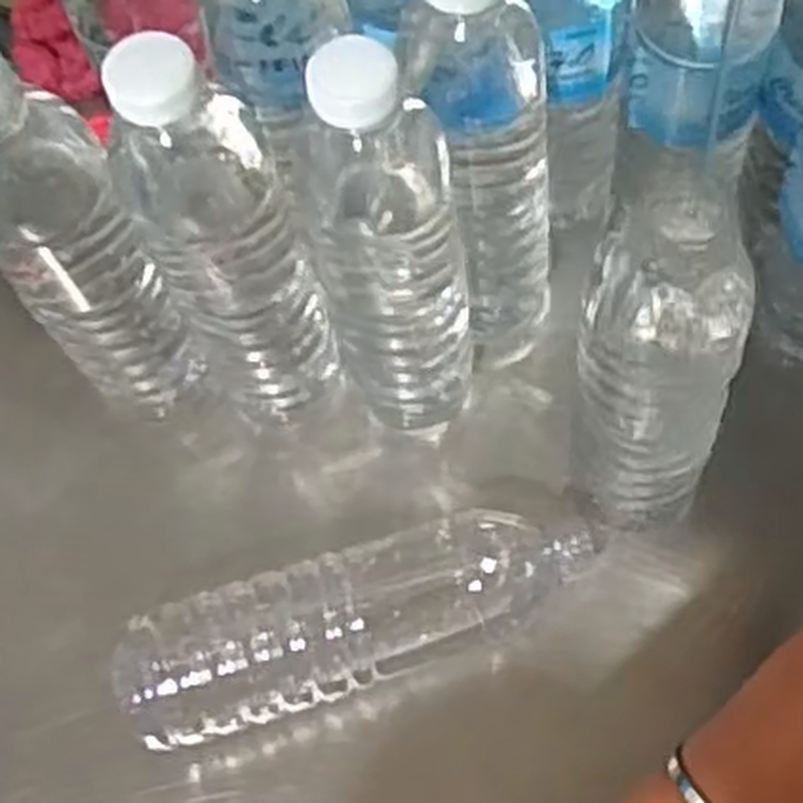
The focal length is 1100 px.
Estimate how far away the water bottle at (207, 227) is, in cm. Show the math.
Edges: (126, 37), (313, 408)
Physical size ≈ 17.2 cm
Size in pixels = √((313 − 126)² + (408 − 37)²) = 415 px
Distance from the camera = focal length × physical size / size in pixels = 1100 × 17.2 / 415 = 45.6 cm
